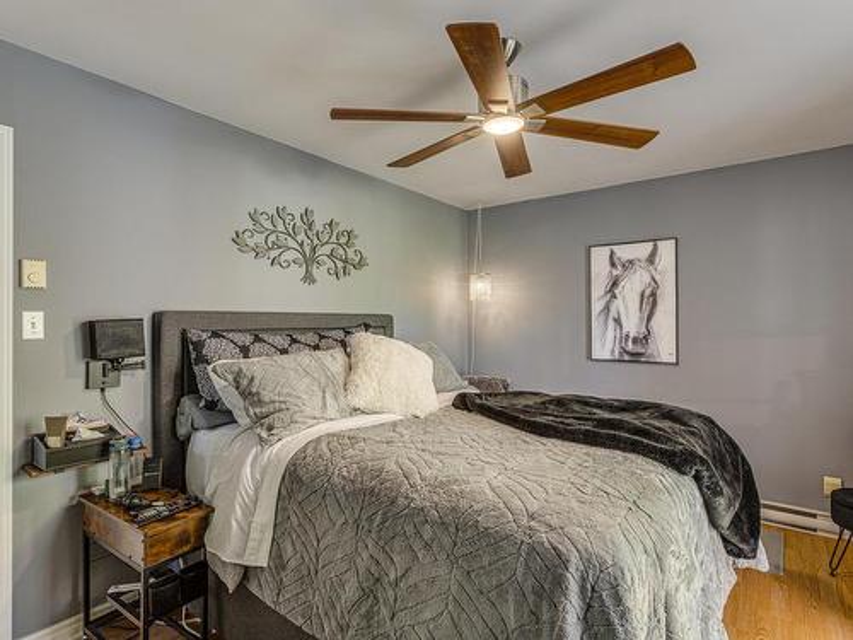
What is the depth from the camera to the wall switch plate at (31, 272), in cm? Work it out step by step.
Edges: (33, 258), (33, 289)
Real size across the line of sight ≈ 12.6 cm
Size in the image = 289 - 258 = 31 px
Focal length ≈ 480 px
Distance from the camera = focal length × real size / size in the image = 480 × 12.6 / 31 = 195.1 cm
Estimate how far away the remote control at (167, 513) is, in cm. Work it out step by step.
Edges: (133, 519), (198, 501)
Real size across the line of sight ≈ 25.9 cm
Size in the image = √((198 - 133)² + (519 - 501)²) = 67 px
Distance from the camera = focal length × real size / size in the image = 480 × 25.9 / 67 = 185.6 cm
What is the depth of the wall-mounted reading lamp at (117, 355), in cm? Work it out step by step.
Edges: (114, 318), (114, 388)
Real size across the line of sight ≈ 31.0 cm
Size in the image = 388 - 318 = 70 px
Distance from the camera = focal length × real size / size in the image = 480 × 31.0 / 70 = 212.6 cm
